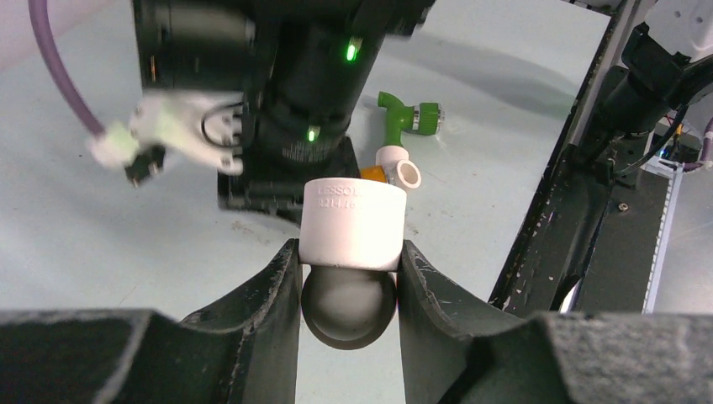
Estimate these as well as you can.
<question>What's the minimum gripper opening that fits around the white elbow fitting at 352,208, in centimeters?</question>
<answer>3.4 centimeters</answer>
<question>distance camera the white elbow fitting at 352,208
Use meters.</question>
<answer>0.113 meters</answer>
